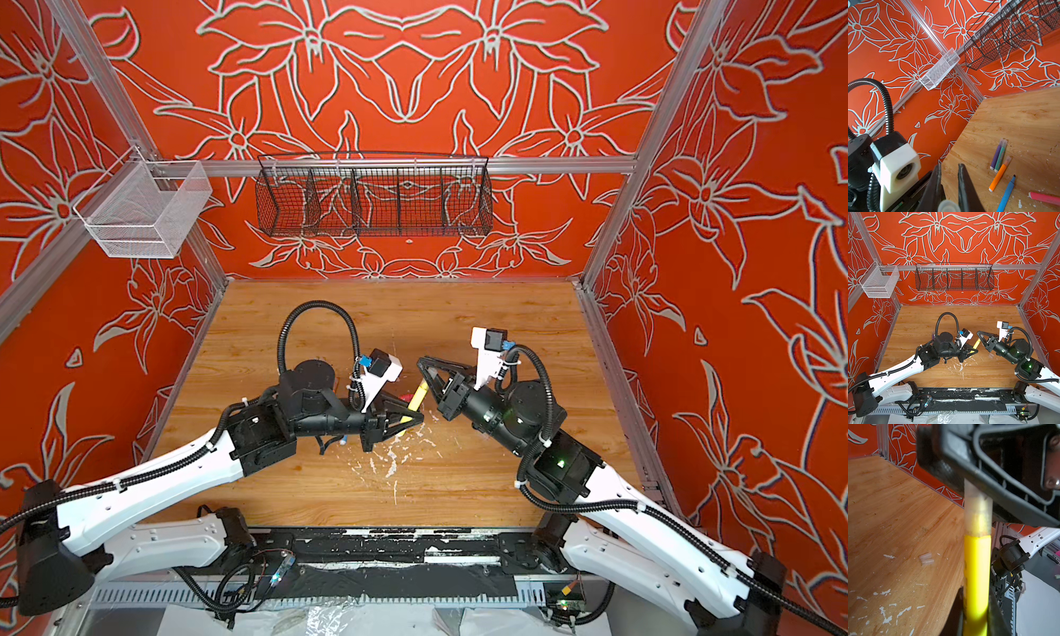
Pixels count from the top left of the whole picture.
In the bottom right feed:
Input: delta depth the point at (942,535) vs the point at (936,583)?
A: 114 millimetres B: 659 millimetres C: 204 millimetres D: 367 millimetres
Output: A
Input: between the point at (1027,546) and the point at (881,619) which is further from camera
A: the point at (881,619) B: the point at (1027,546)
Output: B
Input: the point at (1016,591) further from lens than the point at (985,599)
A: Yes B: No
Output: A
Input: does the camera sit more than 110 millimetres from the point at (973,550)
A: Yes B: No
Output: B
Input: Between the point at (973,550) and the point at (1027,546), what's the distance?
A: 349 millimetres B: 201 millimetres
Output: A
